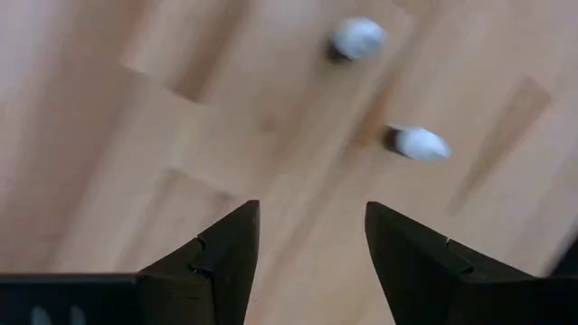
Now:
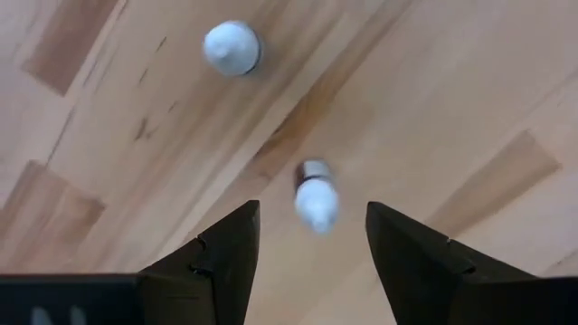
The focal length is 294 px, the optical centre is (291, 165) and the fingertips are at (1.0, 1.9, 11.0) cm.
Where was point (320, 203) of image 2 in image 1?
[430, 138]
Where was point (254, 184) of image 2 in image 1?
[351, 149]
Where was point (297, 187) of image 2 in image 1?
[389, 141]
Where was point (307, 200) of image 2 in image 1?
[420, 140]
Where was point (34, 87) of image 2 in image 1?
[173, 99]
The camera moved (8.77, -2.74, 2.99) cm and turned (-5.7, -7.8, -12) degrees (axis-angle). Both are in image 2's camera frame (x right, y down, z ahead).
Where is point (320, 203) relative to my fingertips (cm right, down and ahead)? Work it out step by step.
In image 1: (430, 138)
Lens distortion: small
Without the rotation = (430, 138) rotated by (5.7, 7.8, 12) degrees = (490, 142)
Parallax in x = 490 − 320 = 170 px
Pixels from centre = 490 − 291 = 199 px
Depth = (focal length × move right − pixels from centre × move ahead) ÷ parallax = (294 × 8.77 − 199 × 2.99) ÷ 170 = (2578.38 − 595.01) ÷ 170 = 1983.37 ÷ 170 = 11.7 cm
Right of the camera = (x − centre x) × depth ÷ focal length = (320 − 291) × 11.7 ÷ 294 = 1.2 cm
Down from the camera = (y − centre y) × depth ÷ focal length = (203 − 165) × 11.7 ÷ 294 = 1.5 cm
Offset = (right, down, depth) − fingertips = (1.2, 1.5, 11.7) − (1.0, 1.9, 11.0) = (0.2, -0.4, 0.7) cm
Would closing now pinch that exact spot? maybe
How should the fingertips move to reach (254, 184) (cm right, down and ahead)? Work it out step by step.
In image 1: (351, 149)
Lens distortion: small
Without the rotation = (351, 149) rotated by (5.7, 7.8, 12) degrees = (400, 136)
Parallax in x = 400 − 254 = 146 px
Pixels from centre = 400 − 291 = 109 px
Depth = (focal length × move right − pixels from centre × move ahead) ÷ parallax = (294 × 8.77 − 109 × 2.99) ÷ 146 = (2578.38 − 325.91) ÷ 146 = 2252.47 ÷ 146 = 15.4 cm
Right of the camera = (x − centre x) × depth ÷ focal length = (254 − 291) × 15.4 ÷ 294 = -1.9 cm
Down from the camera = (y − centre y) × depth ÷ focal length = (184 − 165) × 15.4 ÷ 294 = 1.0 cm
Offset = (right, down, depth) − fingertips = (-1.9, 1.0, 15.4) − (1.0, 1.9, 11.0) = (-2.9, -0.9, 4.4) cm
Would closing now pinch that exact spot? no
